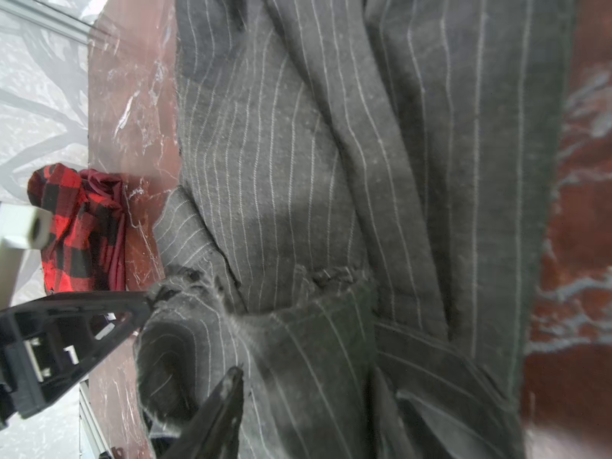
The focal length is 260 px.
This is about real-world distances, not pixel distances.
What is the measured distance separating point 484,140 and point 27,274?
77.3 cm

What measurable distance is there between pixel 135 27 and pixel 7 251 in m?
0.304

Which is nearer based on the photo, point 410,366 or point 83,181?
point 410,366

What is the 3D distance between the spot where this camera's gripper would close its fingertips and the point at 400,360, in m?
0.042

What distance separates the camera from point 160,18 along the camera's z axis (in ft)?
0.941

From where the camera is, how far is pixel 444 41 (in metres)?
0.094

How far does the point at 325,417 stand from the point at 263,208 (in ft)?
0.308

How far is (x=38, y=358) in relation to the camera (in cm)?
17.1

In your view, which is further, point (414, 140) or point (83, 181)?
point (83, 181)

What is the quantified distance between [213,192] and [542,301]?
6.59 inches

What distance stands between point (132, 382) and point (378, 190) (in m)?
0.436

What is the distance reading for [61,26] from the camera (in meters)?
0.508

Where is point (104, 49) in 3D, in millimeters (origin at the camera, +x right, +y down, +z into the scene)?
(-337, -281, 429)

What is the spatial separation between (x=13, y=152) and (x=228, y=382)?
2.304ft

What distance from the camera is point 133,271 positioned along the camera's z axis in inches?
13.96

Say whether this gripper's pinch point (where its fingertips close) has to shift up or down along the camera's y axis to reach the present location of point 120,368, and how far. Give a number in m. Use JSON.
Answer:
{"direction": "down", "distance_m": 0.154}

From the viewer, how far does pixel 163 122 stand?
0.936 ft

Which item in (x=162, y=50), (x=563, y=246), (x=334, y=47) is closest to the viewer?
(x=563, y=246)

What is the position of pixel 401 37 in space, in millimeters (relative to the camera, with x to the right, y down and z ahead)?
(38, -71, 103)

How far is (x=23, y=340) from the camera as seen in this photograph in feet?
0.546

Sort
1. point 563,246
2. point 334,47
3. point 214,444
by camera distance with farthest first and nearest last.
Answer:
point 334,47, point 563,246, point 214,444

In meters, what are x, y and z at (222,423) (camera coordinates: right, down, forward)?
(-0.022, 0.048, 0.068)

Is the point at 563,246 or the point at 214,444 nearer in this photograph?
the point at 214,444

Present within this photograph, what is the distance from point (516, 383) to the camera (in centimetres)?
9.2

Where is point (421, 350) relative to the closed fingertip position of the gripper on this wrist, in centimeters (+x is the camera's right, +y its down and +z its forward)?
(4.7, -0.8, 0.6)

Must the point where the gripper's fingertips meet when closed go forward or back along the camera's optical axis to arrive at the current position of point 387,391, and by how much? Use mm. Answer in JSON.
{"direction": "back", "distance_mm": 18}

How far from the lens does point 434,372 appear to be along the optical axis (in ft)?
0.316
